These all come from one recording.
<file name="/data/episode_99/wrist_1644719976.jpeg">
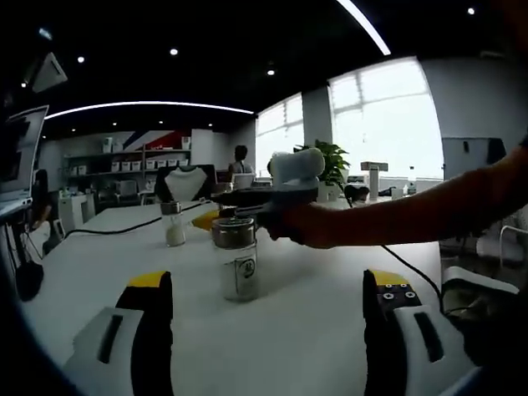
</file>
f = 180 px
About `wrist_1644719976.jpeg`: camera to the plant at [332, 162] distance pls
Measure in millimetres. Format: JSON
{"answer_mm": 933}
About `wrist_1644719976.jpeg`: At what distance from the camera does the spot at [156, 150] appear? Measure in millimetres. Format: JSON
{"answer_mm": 4083}
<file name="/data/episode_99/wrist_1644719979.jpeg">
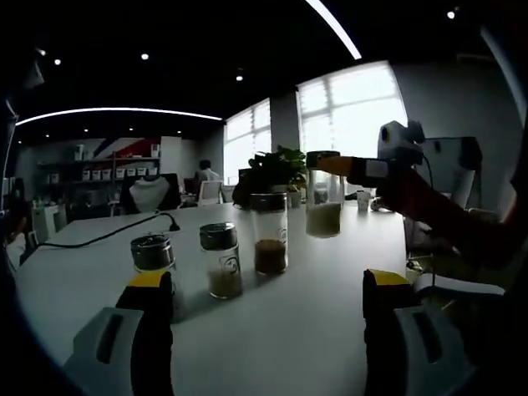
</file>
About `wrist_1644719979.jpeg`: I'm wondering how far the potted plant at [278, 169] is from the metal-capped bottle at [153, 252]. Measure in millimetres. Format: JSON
{"answer_mm": 904}
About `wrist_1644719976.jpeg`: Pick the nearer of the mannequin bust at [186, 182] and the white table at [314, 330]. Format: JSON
{"answer": "white table"}
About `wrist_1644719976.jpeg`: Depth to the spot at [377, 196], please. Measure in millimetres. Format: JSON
{"answer_mm": 1006}
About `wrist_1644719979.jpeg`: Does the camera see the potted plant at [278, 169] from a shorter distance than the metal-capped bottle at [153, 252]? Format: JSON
{"answer": false}
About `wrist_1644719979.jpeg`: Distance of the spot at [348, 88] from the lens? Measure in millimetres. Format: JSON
{"answer_mm": 2028}
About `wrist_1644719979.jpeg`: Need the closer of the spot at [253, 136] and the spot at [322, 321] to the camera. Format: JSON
{"answer": "spot at [322, 321]"}
